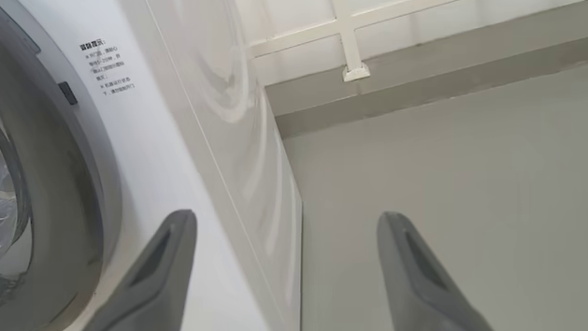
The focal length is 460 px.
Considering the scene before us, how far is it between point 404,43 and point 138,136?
114.2 centimetres

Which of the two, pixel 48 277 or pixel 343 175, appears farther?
pixel 343 175

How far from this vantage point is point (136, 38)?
380mm

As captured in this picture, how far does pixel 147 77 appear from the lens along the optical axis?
0.392 m

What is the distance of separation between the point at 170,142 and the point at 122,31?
10.4cm

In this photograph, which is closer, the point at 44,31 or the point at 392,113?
the point at 44,31

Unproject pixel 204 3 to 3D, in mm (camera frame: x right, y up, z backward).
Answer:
(-114, 203, -575)

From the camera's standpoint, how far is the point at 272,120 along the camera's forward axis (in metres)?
0.865

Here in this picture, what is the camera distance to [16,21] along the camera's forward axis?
0.351 m

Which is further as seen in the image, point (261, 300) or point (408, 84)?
point (408, 84)

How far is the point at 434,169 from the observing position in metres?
0.995

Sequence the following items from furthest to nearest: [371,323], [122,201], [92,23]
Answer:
1. [371,323]
2. [122,201]
3. [92,23]

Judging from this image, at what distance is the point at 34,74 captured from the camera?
0.347m

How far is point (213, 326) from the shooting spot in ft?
1.789

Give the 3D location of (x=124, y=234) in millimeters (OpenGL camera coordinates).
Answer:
(-182, -73, -474)

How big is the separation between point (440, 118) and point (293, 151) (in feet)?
1.274

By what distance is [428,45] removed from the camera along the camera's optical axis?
1.406 m

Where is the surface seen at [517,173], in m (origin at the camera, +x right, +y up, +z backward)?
(0.429, -0.015, -0.903)

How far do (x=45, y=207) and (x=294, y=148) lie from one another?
34.65 inches

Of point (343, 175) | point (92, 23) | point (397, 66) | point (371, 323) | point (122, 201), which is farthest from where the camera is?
point (397, 66)

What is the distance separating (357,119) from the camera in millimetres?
1297

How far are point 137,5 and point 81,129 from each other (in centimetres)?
11.6

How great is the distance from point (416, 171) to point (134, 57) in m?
0.747
